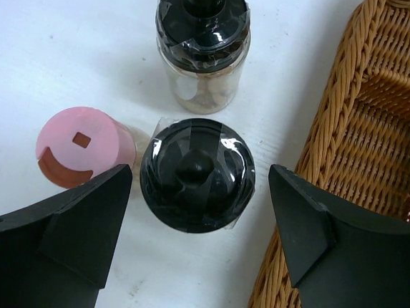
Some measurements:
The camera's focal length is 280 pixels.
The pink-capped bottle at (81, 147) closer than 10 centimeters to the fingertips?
yep

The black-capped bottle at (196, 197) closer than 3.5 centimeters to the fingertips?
yep

